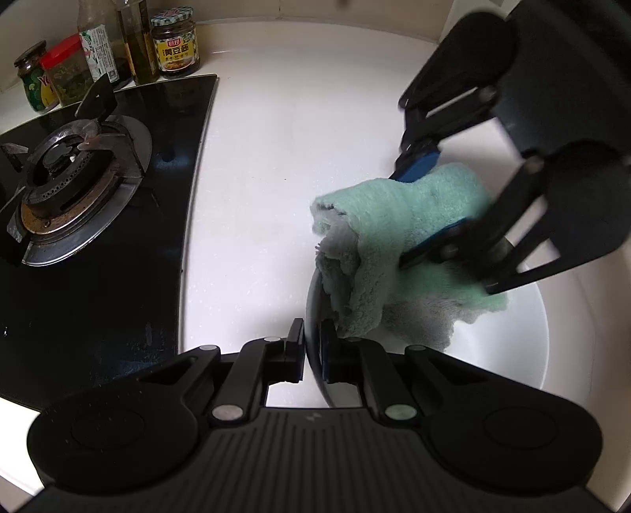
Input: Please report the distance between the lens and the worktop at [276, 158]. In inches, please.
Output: About 10.1 in
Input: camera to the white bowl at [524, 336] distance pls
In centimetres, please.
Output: About 16.2 cm
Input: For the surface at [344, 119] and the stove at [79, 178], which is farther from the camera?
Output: The surface at [344, 119]
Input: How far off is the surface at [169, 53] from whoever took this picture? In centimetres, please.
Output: About 26.6 cm
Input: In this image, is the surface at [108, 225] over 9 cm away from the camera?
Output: Yes
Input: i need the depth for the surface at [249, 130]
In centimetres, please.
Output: About 26.8 cm
